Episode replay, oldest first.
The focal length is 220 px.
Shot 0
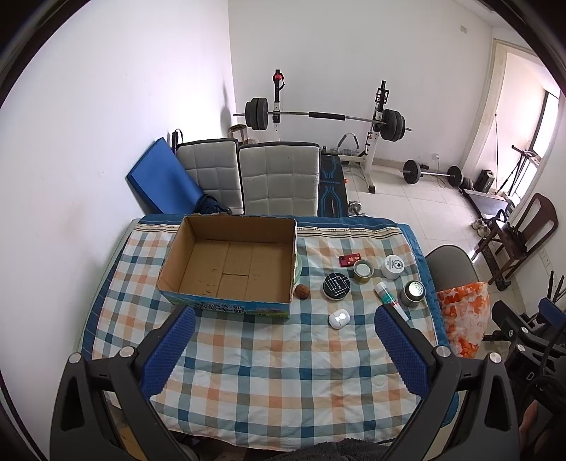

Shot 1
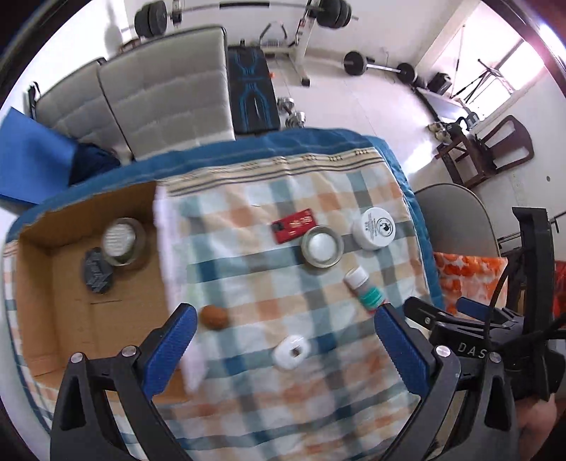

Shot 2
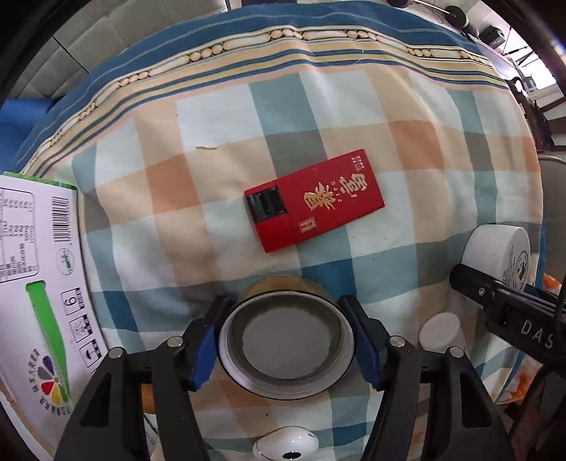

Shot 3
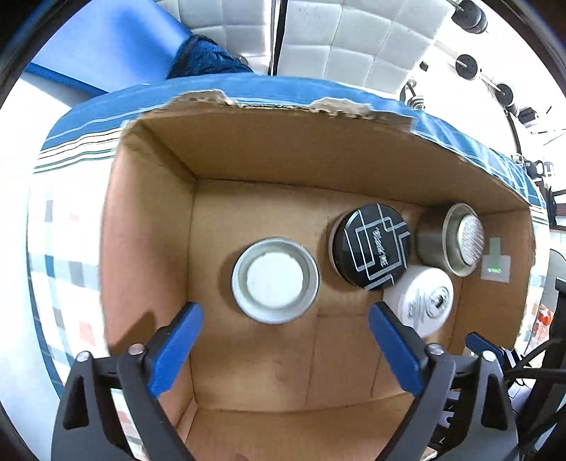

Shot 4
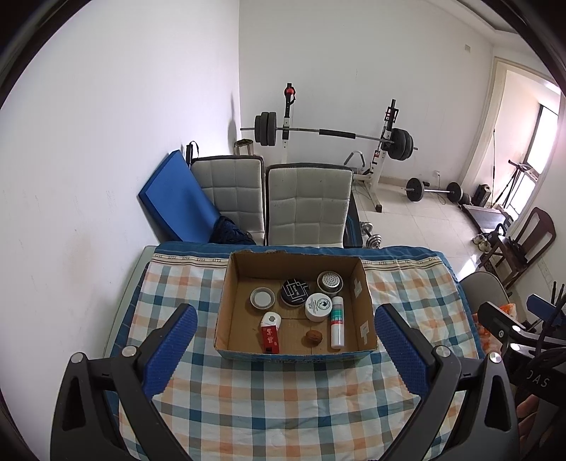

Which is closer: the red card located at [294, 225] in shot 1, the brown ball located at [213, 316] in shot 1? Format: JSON {"value": "brown ball"}
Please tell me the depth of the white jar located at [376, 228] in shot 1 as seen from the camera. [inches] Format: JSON {"value_in": 12.6}
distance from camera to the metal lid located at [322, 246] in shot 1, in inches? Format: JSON {"value_in": 12.6}
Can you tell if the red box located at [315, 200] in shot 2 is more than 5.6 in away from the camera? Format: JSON {"value": false}
